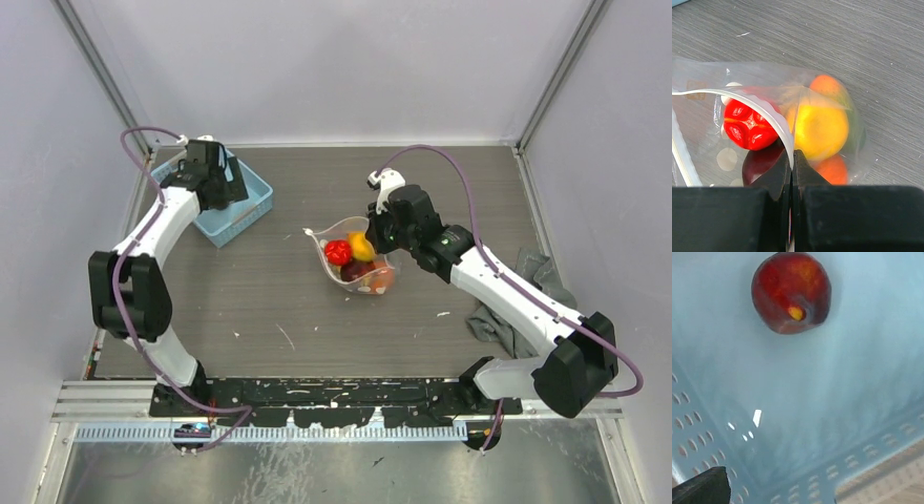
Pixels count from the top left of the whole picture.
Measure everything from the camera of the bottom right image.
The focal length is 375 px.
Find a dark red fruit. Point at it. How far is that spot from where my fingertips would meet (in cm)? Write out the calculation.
Where the fingertips would meet: pixel (838, 476), depth: about 14.9 cm
Dark red fruit: pixel (791, 290), depth: about 21.5 cm
Ahead = object depth - fingertip depth = 21.5 - 14.9 = 6.6 cm
Right of the fingertips: about -2.8 cm
Down from the fingertips: about -10.0 cm
Distance = sqrt(ahead^2 + right^2 + down^2) = sqrt(6.6^2 + (-2.8)^2 + (-10.0)^2) = 12.3 cm
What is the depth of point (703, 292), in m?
0.26
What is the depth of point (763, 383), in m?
0.27
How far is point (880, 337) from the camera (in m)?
0.27
